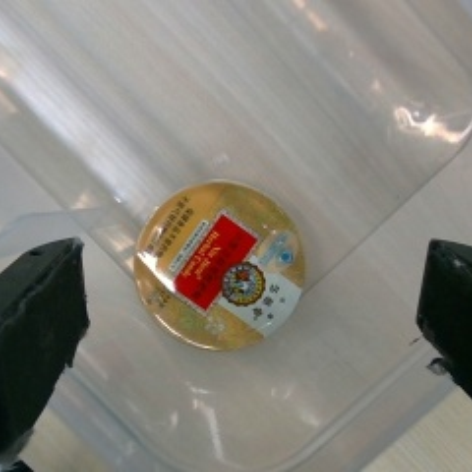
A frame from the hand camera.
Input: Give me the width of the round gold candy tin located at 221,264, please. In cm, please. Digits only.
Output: 6.7
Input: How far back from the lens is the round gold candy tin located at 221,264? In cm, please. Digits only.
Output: 16.9
